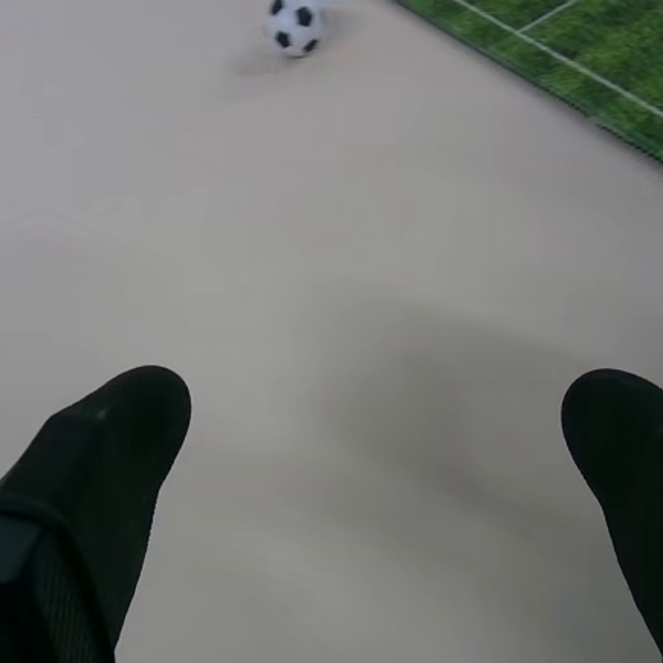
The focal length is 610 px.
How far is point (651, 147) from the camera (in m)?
0.177
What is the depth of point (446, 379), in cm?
14.1
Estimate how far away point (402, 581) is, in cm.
10.5
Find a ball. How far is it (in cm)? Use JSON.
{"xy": [292, 26], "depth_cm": 24.3}
